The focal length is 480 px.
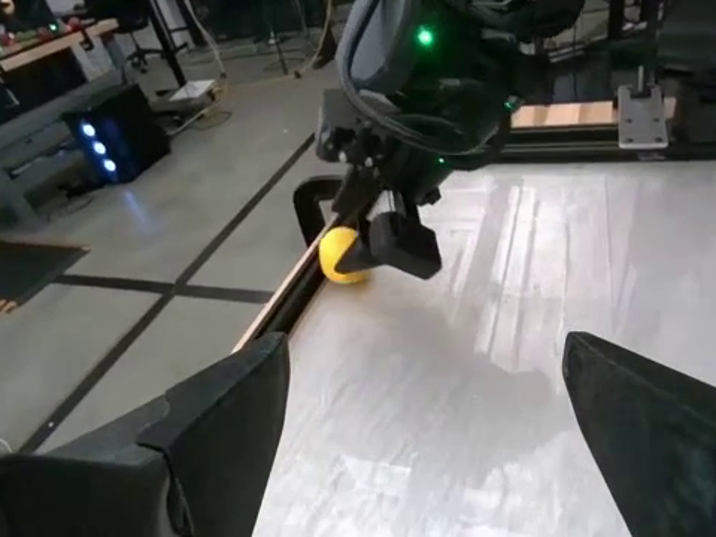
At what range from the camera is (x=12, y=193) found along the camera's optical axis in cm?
298.1

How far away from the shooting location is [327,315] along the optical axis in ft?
1.525

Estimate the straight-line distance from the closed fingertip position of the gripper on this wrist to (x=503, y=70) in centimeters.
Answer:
24.9

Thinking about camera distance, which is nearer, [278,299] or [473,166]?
[473,166]

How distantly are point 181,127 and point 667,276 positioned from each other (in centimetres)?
404.8

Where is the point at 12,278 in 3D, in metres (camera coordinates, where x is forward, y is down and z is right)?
(2.618, 0.051, -1.818)

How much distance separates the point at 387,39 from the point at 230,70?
5.151 meters

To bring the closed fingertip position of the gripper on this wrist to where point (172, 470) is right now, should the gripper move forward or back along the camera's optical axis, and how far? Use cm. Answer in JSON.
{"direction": "back", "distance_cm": 4.8}

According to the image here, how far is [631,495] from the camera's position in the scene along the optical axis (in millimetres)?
79

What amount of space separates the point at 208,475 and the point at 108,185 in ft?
12.270

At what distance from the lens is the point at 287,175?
2857 mm

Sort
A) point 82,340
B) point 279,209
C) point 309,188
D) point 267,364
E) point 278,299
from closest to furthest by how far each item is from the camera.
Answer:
point 267,364 < point 278,299 < point 309,188 < point 82,340 < point 279,209

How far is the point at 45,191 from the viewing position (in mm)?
3293

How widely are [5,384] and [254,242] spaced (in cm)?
112.9

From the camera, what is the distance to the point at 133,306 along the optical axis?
2.142 meters

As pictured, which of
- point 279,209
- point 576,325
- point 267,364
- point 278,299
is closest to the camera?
point 267,364

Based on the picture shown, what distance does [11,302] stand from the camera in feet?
7.955

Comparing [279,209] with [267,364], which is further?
[279,209]

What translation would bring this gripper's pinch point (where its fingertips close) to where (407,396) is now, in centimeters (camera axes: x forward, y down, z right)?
(26.1, 7.8, 2.3)

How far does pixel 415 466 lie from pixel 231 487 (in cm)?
27.1

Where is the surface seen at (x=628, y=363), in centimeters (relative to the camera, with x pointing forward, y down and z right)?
(8.4, 1.7, 4.9)

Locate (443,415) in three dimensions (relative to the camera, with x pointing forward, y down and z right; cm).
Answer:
(34.9, 10.7, 6.3)

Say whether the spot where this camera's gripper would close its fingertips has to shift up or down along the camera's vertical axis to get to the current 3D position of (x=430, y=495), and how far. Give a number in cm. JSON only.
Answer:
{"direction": "down", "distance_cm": 12.5}

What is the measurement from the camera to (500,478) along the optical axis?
0.302 meters

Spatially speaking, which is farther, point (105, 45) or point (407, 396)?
point (105, 45)

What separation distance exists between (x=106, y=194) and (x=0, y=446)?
1966mm

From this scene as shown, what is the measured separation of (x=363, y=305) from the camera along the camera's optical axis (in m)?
0.464
